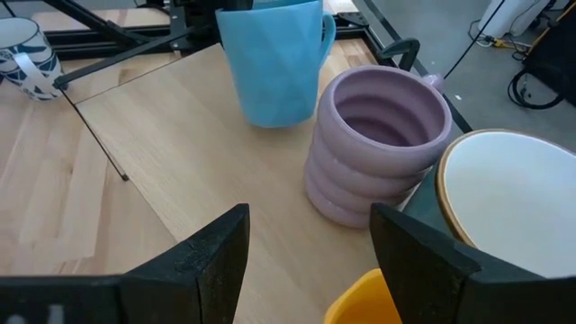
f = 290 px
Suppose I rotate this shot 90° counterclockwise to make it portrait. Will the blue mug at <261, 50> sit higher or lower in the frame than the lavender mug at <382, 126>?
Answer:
lower
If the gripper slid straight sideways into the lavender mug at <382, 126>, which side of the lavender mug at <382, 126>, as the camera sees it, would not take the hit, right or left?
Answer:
right
